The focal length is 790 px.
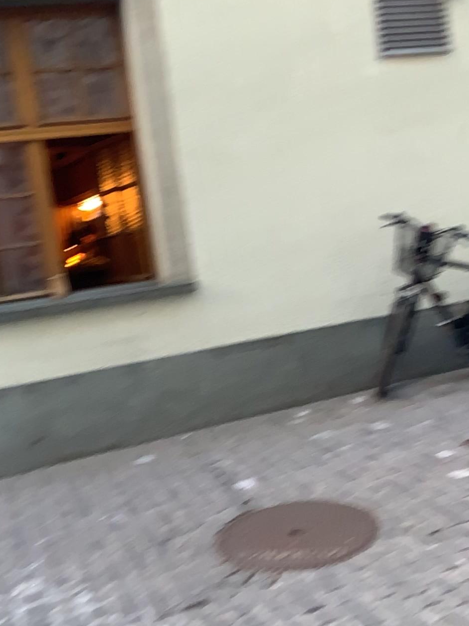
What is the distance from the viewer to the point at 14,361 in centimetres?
495

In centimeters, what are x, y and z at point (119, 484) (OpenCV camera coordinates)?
(-65, 97, 449)

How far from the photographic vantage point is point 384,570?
2981 millimetres

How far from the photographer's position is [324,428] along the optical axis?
499 centimetres

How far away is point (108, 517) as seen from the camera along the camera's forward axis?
3988 mm

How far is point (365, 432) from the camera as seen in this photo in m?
4.78

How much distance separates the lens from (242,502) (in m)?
3.94

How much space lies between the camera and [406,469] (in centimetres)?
405

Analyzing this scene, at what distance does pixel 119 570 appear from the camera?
3368 millimetres

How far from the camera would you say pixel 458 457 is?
409 centimetres
